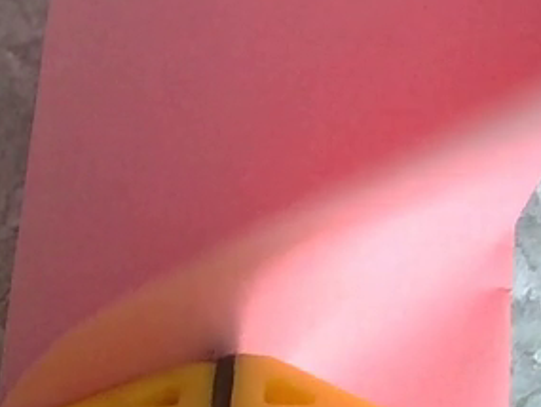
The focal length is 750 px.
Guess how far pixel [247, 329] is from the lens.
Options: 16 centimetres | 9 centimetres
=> 9 centimetres
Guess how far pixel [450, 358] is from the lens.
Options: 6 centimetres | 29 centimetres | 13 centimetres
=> 13 centimetres
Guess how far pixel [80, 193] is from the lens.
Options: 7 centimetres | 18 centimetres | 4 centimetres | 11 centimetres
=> 7 centimetres
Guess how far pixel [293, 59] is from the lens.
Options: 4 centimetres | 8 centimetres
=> 8 centimetres
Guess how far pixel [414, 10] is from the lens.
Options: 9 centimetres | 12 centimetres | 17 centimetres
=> 9 centimetres
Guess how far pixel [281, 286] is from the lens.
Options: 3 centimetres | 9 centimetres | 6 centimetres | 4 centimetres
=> 9 centimetres
